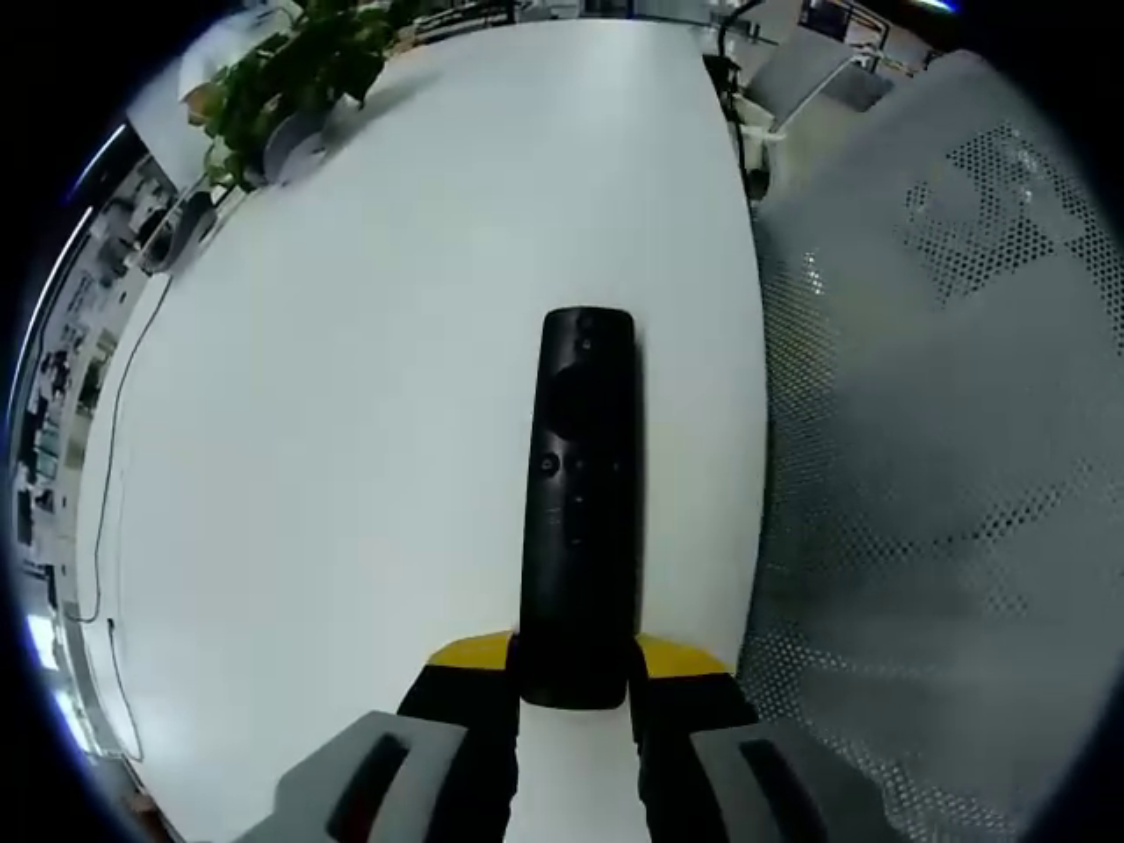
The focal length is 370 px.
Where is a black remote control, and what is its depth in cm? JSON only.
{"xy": [571, 650], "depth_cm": 10.0}
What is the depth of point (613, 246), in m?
0.17
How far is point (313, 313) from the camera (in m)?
0.17
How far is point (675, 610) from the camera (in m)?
0.12
